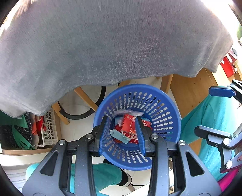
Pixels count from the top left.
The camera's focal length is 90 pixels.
### Which one is closer to the lens, the spot at (152, 139) or the grey fleece cloth at (115, 45), in this image?
A) the spot at (152, 139)
B) the grey fleece cloth at (115, 45)
A)

### Straight-line distance, the blue slotted basket at (164, 119) to the grey fleece cloth at (115, 45)?
A) 69.4 centimeters
B) 19.0 centimeters
C) 29.3 centimeters
D) 45.1 centimeters
C)

### How much distance separates the camera from the spot at (156, 114)?
A) 132.6 centimeters
B) 32.9 centimeters
C) 66.1 centimeters
D) 266.1 centimeters
B)

### What's the distance from my viewpoint to the blue slotted basket at (164, 119)?
A) 29.8 centimeters
B) 13.9 centimeters
A)

### What is the Euclidean distance between the spot at (92, 154) and the spot at (170, 26)?
A) 15.5 centimeters
B) 26.1 centimeters
C) 9.2 centimeters
D) 5.5 centimeters
A)

### depth from camera for the spot at (92, 154)
A) 2.6 centimeters
B) 6.3 centimeters
C) 4.0 centimeters
B)

### Could you work out the distance between the spot at (150, 73) and the spot at (56, 92)?
A) 17.7 centimeters
B) 30.4 centimeters
C) 52.1 centimeters
A)

### What's the depth to the spot at (150, 73)?
A) 7.7 centimeters
B) 16.7 centimeters
B)

